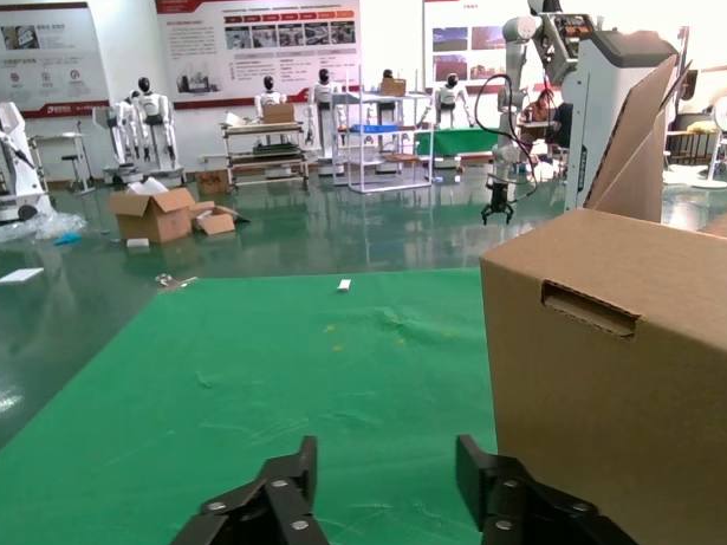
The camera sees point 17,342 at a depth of 2.4 m.
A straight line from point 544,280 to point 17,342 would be 2.9 m long.
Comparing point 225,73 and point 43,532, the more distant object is point 225,73.
